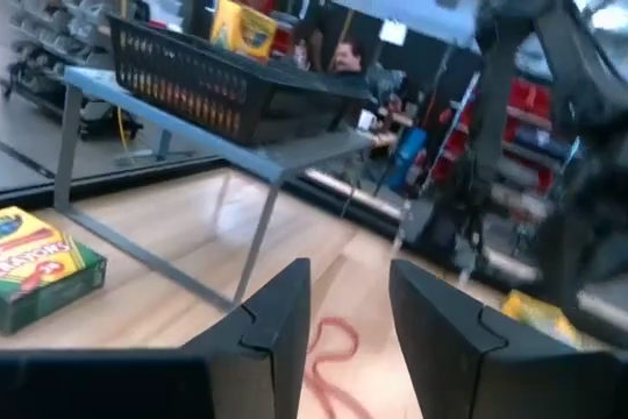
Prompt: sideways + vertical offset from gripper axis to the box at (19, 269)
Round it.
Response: left by 0.21 metres; down by 0.06 metres

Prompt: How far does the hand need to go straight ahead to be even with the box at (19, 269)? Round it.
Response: 0.12 metres

